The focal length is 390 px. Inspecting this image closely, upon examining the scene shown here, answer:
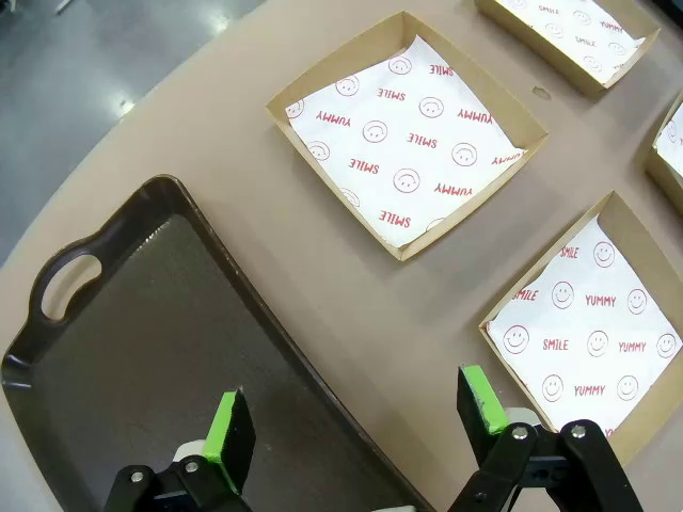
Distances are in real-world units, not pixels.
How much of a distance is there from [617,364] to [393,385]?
6.29 inches

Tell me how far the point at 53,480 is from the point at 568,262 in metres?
0.46

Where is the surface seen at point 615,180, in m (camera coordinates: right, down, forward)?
(0.204, -0.060, 0.232)

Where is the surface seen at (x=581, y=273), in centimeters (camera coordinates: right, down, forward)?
(16.2, 0.8, 22.6)

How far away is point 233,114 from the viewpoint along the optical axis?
283 millimetres

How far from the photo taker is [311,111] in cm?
27.3

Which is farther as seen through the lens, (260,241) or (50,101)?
(50,101)

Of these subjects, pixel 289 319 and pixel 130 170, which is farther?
pixel 130 170

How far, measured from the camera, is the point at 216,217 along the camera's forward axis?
0.885 ft

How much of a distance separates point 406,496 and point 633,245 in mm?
231

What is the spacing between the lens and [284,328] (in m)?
0.25

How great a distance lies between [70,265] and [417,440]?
1.026 feet

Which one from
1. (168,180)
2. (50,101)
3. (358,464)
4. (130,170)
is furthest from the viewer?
(50,101)

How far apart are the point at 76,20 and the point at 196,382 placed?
2090 millimetres

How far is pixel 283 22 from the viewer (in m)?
0.29

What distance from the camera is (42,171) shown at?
1.20m

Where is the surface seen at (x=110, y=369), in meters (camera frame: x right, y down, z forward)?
(-0.183, 0.086, 0.262)

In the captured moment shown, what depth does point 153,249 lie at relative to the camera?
272 millimetres

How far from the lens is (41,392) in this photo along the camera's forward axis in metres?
0.27

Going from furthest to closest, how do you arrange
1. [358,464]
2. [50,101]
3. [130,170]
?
[50,101] > [130,170] > [358,464]

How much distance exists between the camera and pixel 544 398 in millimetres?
217

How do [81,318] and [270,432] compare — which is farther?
[81,318]

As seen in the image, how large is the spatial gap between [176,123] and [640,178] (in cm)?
37.8
